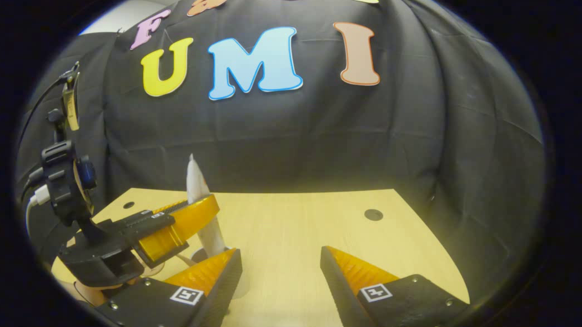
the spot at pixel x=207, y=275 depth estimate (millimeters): 85
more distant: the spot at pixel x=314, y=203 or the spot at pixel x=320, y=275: spot at pixel x=314, y=203
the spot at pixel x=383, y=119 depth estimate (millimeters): 583
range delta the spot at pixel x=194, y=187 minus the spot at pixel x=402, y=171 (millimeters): -432
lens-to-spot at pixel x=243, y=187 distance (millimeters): 723
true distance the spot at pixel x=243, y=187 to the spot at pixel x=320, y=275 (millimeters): 528
